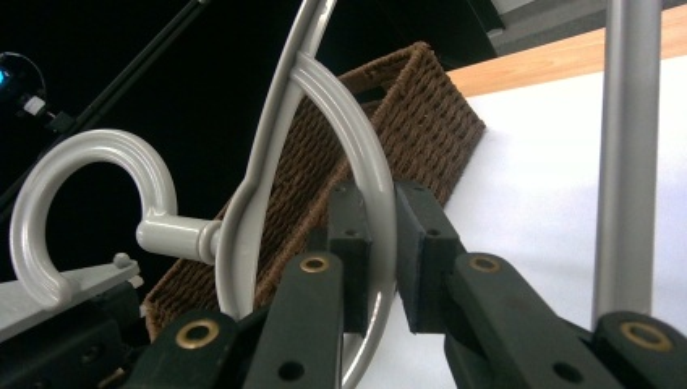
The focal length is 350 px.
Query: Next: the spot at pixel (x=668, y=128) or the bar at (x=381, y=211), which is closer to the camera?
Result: bar at (x=381, y=211)
